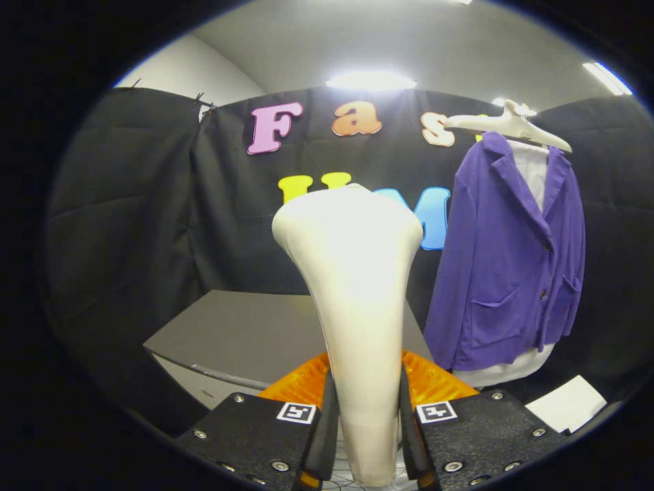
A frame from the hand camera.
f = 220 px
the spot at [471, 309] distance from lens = 378mm
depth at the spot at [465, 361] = 382mm
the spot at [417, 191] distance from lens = 874mm
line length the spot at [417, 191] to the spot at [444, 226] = 211mm
